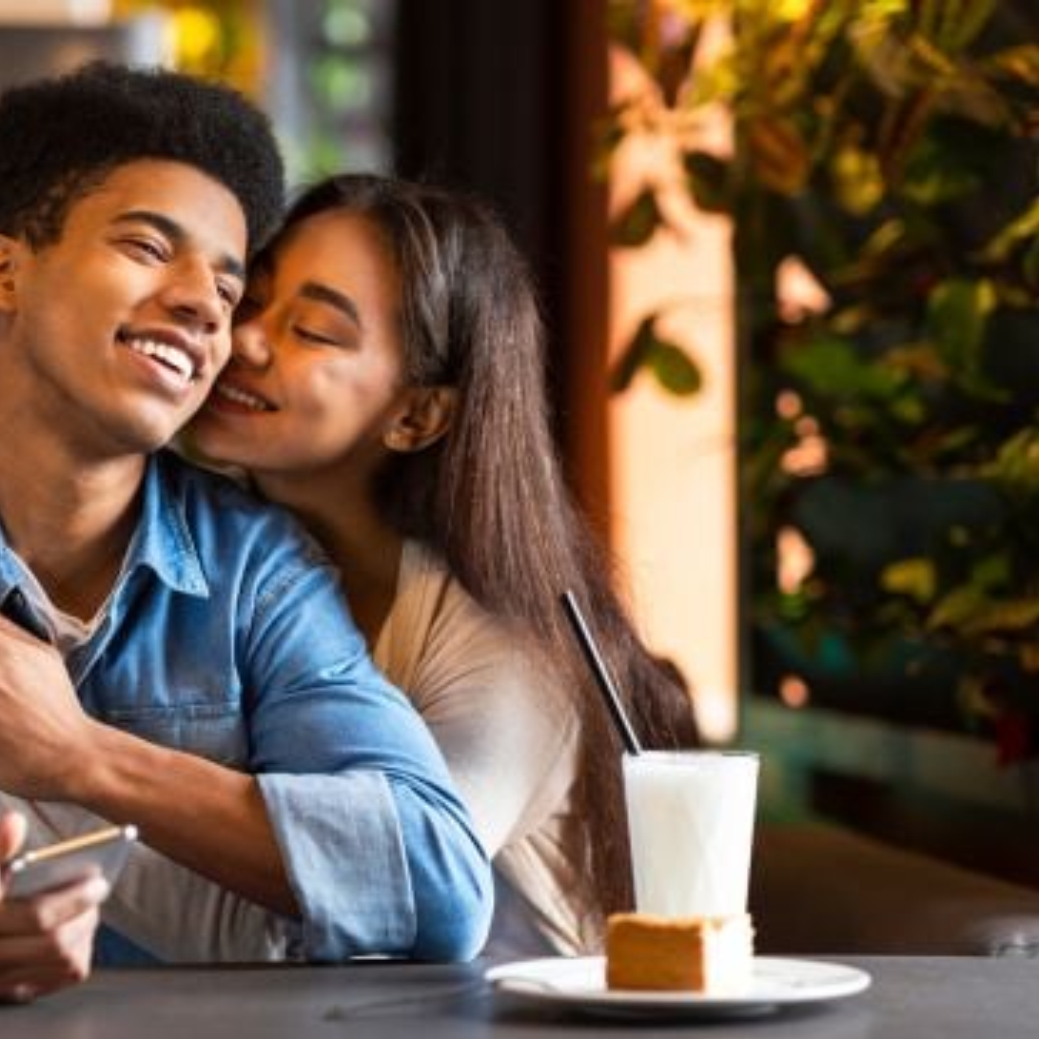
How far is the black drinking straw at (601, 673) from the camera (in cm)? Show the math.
Endpoints: (565, 591), (637, 757)
True size ≈ 10.9 cm
Size in the image = √((637 - 565)² + (757 - 591)²) = 181 px
Focal length ≈ 3330 px
Distance = focal length × true size / size in the image = 3330 × 10.9 / 181 = 200.5 cm
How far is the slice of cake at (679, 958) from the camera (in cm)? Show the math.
Endpoints: (604, 952), (753, 954)
True size ≈ 7.7 cm
Size in the image = √((753 - 604)² + (954 - 952)²) = 149 px
Distance = focal length × true size / size in the image = 3330 × 7.7 / 149 = 172.1 cm
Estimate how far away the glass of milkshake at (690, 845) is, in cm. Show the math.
Endpoints: (690, 750), (690, 918)
True size ≈ 9.4 cm
Size in the image = 918 - 750 = 168 px
Distance = focal length × true size / size in the image = 3330 × 9.4 / 168 = 186.3 cm
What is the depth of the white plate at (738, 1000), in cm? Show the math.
Endpoints: (489, 985), (872, 985)
True size ≈ 19.9 cm
Size in the image = 872 - 489 = 383 px
Distance = focal length × true size / size in the image = 3330 × 19.9 / 383 = 173.0 cm
